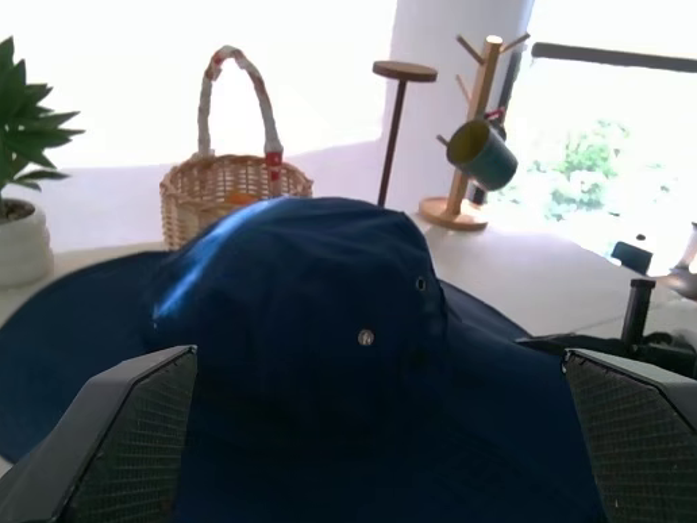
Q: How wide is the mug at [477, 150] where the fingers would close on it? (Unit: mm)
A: approx. 73 mm
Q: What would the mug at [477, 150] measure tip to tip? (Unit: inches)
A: approx. 4.4 in
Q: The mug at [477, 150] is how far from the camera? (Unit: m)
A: approx. 0.779 m
